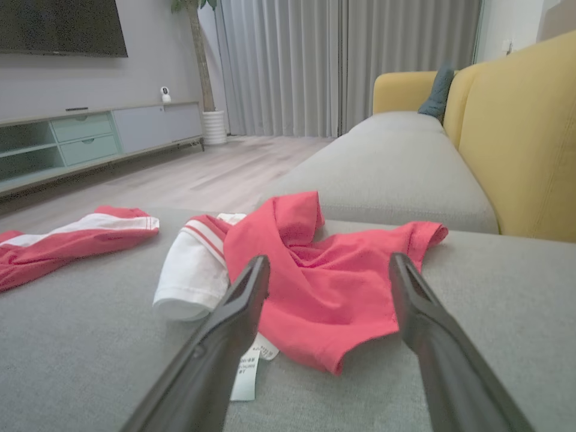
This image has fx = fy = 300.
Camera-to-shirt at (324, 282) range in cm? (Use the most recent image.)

Roughly 25 cm from the viewpoint.

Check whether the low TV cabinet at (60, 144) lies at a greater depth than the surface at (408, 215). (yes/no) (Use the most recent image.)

Yes.

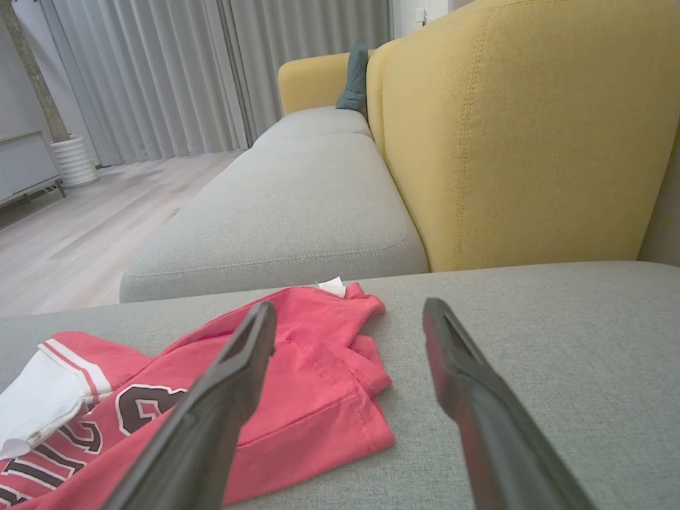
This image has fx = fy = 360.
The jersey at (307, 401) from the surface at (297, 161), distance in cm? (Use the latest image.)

Just about 96 cm.

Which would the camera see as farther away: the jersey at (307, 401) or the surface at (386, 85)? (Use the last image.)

Looks like the surface at (386, 85).

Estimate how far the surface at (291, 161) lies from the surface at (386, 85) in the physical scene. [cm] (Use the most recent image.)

approx 45 cm

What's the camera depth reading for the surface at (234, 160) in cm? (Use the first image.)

Looks like 281 cm.

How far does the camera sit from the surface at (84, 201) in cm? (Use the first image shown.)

I'd say 194 cm.

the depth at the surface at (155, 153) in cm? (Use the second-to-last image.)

It's roughly 328 cm from the lens.

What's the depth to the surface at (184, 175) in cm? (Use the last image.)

Around 293 cm.

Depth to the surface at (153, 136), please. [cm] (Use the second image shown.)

Close to 367 cm.

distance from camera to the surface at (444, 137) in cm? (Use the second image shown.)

About 52 cm from the camera.

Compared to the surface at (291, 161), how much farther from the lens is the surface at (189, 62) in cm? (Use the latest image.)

Depth difference is 226 cm.

